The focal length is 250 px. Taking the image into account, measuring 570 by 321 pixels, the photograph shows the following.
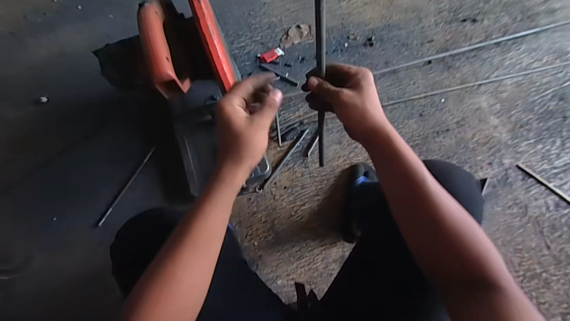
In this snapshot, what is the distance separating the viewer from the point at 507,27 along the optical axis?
3.216 ft

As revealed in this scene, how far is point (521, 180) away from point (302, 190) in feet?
2.421

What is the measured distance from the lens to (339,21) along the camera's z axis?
0.990m

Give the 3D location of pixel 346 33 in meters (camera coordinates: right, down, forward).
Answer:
(0.242, -0.494, 0.974)

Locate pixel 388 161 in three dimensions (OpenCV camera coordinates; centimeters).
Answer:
(13.5, 0.1, 32.6)

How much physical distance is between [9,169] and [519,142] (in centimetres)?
178.0

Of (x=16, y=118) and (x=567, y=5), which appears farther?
(x=567, y=5)

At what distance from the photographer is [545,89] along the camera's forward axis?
3.014 ft

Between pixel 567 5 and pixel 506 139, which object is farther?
pixel 567 5

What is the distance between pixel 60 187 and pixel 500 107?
171.5 cm

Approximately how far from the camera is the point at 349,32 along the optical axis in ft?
3.195

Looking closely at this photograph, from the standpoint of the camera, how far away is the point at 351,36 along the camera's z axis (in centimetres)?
97.0

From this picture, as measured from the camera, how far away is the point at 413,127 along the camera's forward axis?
884 millimetres

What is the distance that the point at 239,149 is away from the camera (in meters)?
0.283

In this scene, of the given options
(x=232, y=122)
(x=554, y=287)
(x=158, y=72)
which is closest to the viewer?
(x=232, y=122)

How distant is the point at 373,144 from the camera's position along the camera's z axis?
33.1 centimetres

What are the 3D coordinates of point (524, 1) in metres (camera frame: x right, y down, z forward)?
(0.976, -0.648, 1.014)

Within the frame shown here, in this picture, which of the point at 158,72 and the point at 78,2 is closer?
the point at 158,72

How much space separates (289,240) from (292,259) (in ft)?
0.195

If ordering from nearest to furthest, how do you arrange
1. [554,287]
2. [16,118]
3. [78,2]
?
1. [554,287]
2. [16,118]
3. [78,2]

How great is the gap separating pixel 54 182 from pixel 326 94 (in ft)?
3.851

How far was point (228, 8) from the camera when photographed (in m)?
0.988

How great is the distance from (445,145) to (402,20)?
1.721ft
